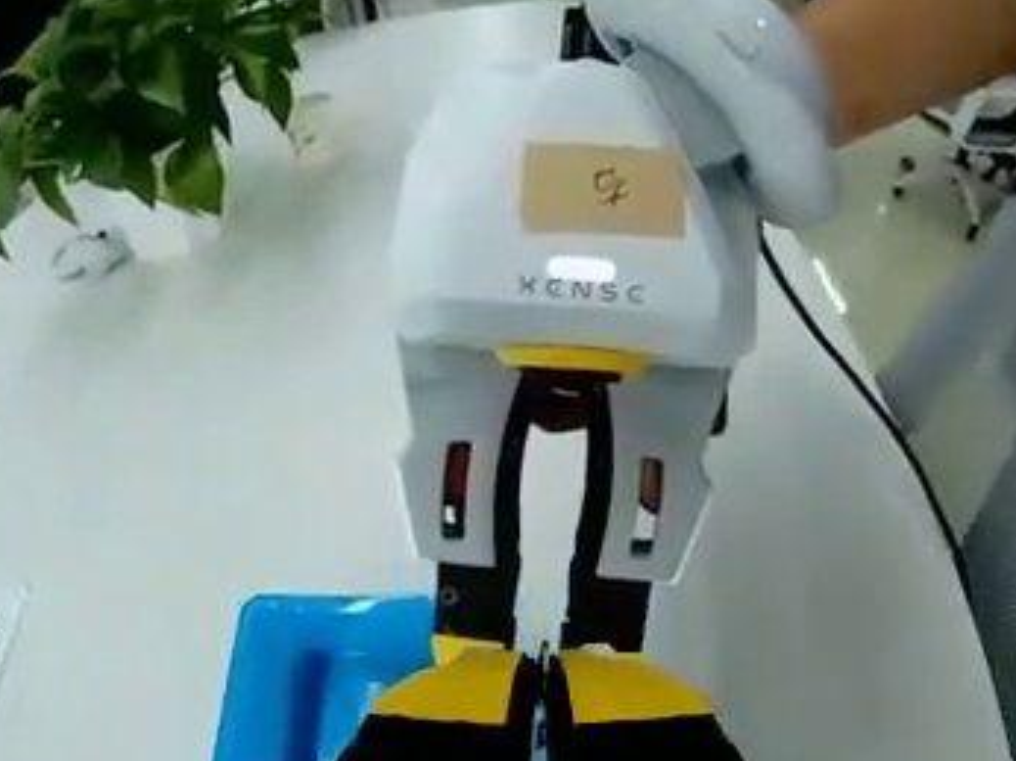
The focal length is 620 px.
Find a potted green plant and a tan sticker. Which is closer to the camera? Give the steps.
Potted green plant: pixel (115, 104), depth: about 40.3 cm
Tan sticker: pixel (618, 192), depth: about 9.2 cm
Compare the depths: 9.2 < 40.3
Closer to the camera: tan sticker
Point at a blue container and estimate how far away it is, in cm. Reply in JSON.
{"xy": [309, 662], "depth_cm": 26.4}
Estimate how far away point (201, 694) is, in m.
0.25
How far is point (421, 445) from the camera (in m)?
0.16
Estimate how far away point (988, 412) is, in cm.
31.5
